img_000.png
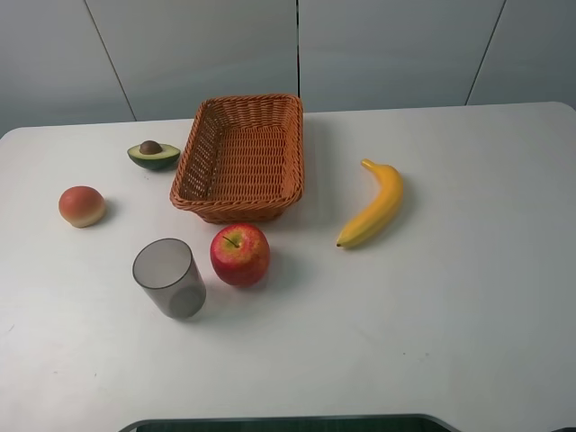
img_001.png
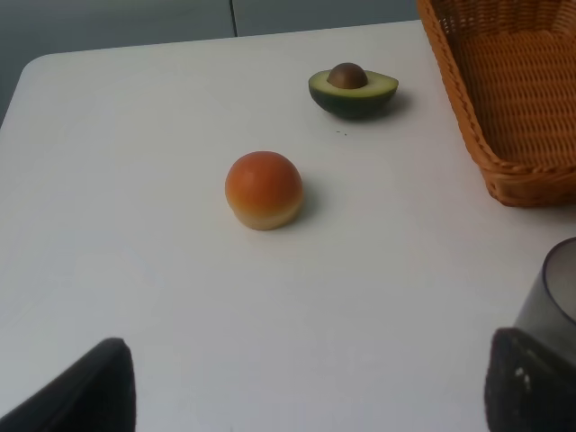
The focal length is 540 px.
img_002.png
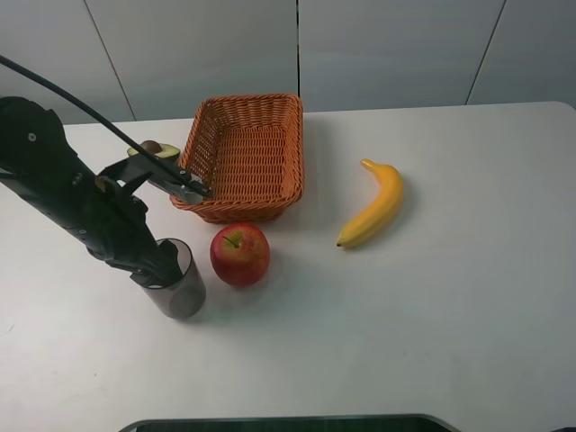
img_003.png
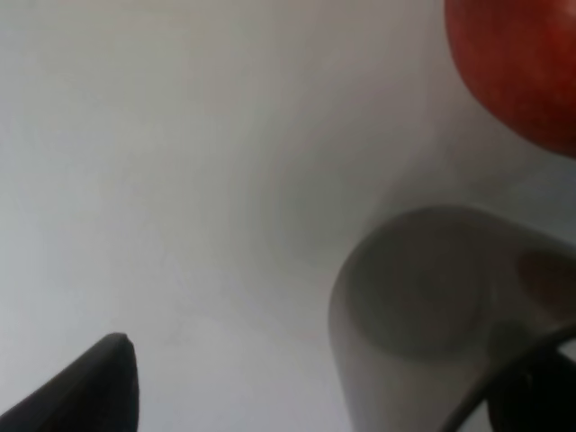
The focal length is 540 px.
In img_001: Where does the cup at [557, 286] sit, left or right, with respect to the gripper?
right
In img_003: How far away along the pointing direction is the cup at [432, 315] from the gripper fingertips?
4.6 centimetres
